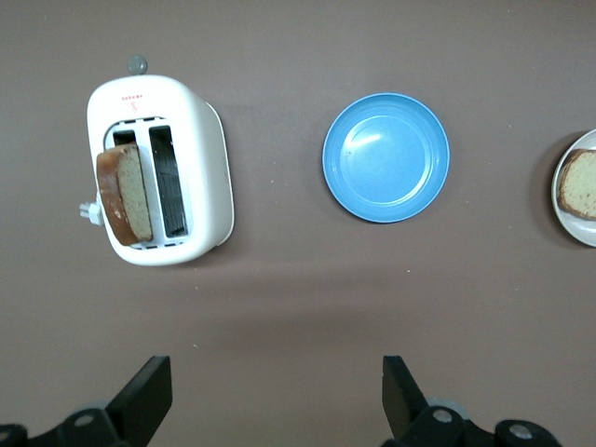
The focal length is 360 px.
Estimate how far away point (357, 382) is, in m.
0.624
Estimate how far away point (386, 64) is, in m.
0.563
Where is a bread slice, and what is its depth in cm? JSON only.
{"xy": [121, 183], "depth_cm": 35.6}
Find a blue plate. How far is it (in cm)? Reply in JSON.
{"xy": [386, 149], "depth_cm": 57.1}
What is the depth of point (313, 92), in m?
0.565
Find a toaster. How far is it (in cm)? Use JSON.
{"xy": [147, 111], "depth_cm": 40.6}
